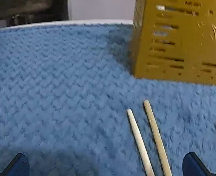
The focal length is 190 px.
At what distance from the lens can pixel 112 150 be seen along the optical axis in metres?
0.157

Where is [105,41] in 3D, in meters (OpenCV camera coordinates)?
(-0.003, -0.077, 0.308)

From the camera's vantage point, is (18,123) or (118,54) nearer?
(18,123)

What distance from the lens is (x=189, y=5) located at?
0.574ft

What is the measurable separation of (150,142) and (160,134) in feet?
0.054

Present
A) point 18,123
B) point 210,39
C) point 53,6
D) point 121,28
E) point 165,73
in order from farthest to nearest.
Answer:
point 53,6, point 121,28, point 165,73, point 210,39, point 18,123

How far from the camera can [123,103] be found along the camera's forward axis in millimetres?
202

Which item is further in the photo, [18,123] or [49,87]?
[49,87]

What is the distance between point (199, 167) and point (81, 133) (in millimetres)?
112

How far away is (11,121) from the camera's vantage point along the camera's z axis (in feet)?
0.566

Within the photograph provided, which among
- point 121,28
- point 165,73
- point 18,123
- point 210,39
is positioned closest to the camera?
point 18,123

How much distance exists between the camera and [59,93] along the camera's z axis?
20.8 cm

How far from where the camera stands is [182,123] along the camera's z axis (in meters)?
0.184

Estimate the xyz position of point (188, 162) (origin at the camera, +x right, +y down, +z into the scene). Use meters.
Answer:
(0.049, 0.043, 0.099)

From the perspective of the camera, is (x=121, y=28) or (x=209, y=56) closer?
(x=209, y=56)

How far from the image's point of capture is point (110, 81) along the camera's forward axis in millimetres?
231

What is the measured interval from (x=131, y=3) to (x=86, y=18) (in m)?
0.315

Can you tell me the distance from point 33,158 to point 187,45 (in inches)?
8.05

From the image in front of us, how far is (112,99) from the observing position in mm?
206

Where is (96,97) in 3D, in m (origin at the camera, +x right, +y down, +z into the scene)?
(-0.013, 0.010, 0.209)

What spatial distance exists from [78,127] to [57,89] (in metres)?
0.062

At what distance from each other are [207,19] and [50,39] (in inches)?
9.87

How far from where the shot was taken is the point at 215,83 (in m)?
0.240
